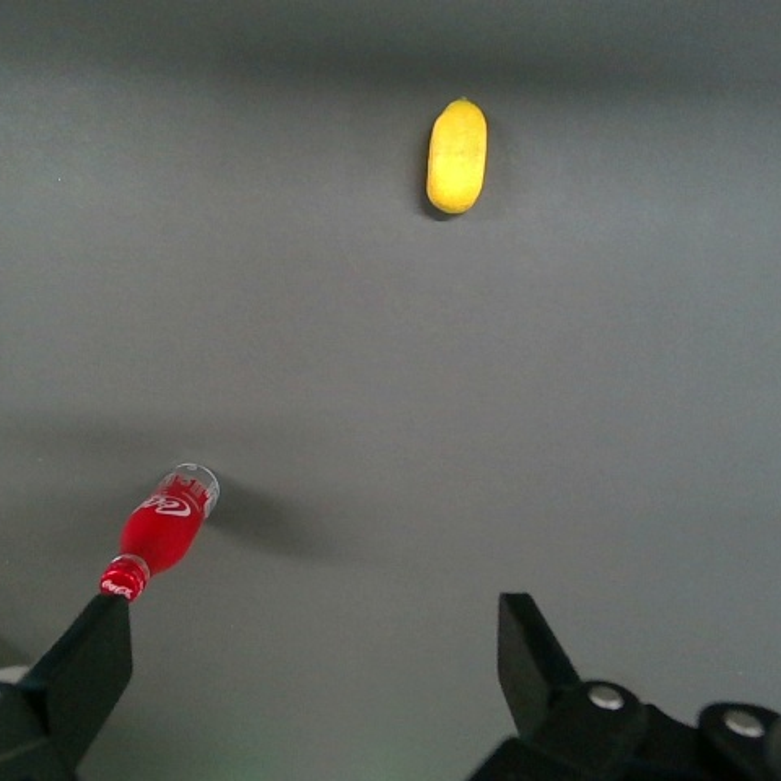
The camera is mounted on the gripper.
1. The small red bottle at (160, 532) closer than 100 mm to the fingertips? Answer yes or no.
no
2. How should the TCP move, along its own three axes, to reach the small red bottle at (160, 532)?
left 131 mm, down 93 mm, forward 304 mm
